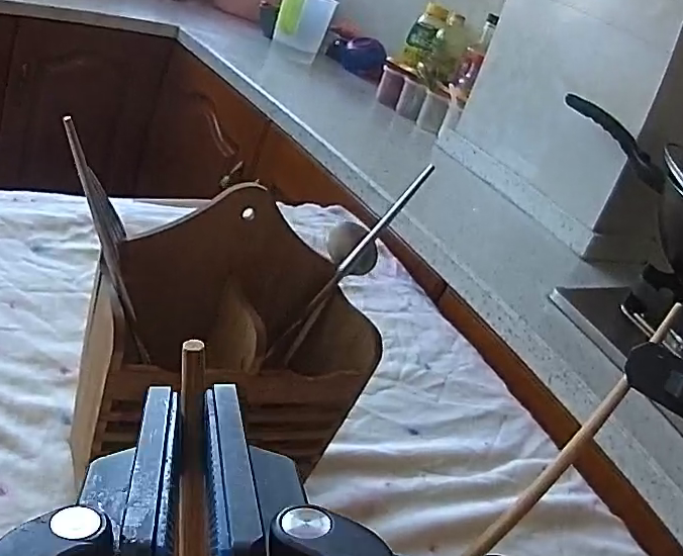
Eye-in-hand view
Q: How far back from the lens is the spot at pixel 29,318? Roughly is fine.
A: Somewhere near 429mm.
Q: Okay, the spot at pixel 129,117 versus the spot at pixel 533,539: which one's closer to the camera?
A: Should be the spot at pixel 533,539.
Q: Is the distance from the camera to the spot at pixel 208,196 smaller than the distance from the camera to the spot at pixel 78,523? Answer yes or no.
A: No.
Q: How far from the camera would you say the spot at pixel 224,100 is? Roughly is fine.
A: It's about 1135mm away.
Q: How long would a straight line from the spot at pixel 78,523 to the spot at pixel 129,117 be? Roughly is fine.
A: Around 1419mm.
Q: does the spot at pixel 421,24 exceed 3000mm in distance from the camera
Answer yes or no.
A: No.
